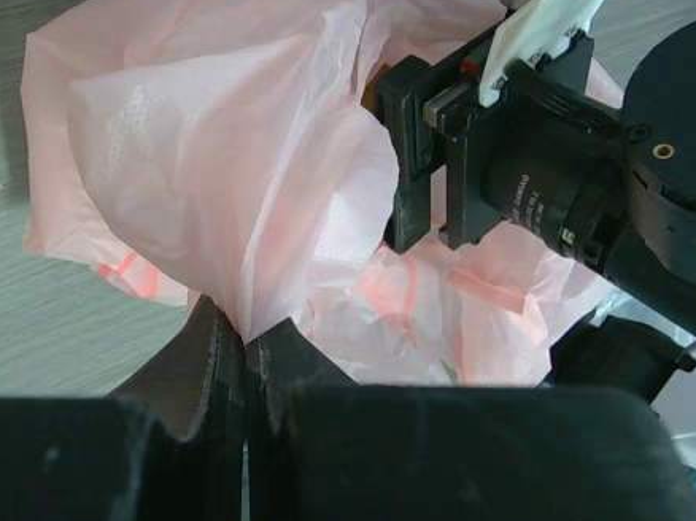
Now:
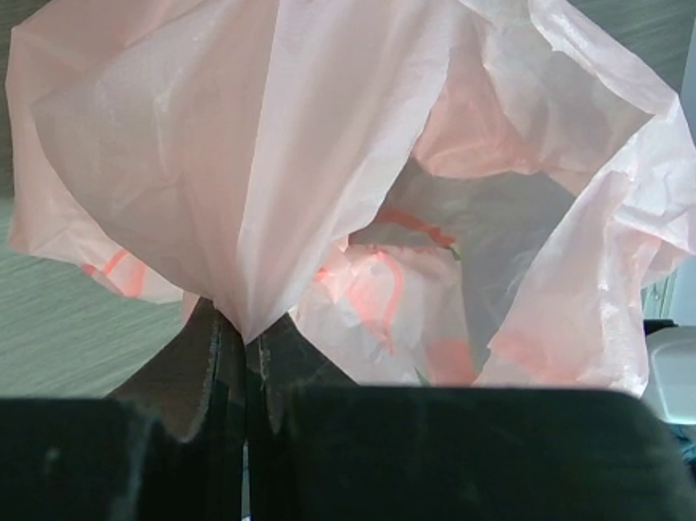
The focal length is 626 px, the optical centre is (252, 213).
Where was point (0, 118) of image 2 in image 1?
[10, 129]
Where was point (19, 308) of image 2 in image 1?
[35, 312]
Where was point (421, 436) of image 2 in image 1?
on the gripper
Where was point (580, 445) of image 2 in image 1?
on the gripper
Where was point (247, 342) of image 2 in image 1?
on the gripper
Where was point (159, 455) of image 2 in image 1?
on the gripper
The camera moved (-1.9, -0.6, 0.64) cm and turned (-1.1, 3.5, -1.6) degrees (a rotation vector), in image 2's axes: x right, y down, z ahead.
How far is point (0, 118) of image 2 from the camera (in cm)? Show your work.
In image 1: (10, 129)
Lens distortion: small
Without the rotation = (10, 129) rotated by (1.1, -3.5, 1.6) degrees = (-33, 107)
Disparity in x = -33 − 0 = -33 px
Pixels from centre = -33 − 252 = -285 px
Depth = (focal length × move right − pixels from centre × move ahead) ÷ disparity = (626 × (-1.9) − (-285) × 0.64) ÷ (-33) = (-1189.4 − (-182.4)) ÷ (-33) = -1007 ÷ (-33) = 30.5 cm
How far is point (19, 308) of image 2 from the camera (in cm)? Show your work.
In image 1: (35, 312)
Lens distortion: small
Without the rotation = (35, 312) rotated by (1.1, -3.5, 1.6) degrees = (-11, 295)
Disparity in x = -11 − 19 = -30 px
Pixels from centre = -11 − 252 = -263 px
Depth = (focal length × move right − pixels from centre × move ahead) ÷ disparity = (626 × (-1.9) − (-263) × 0.64) ÷ (-30) = (-1189.4 − (-168.32)) ÷ (-30) = -1021.08 ÷ (-30) = 34.0 cm
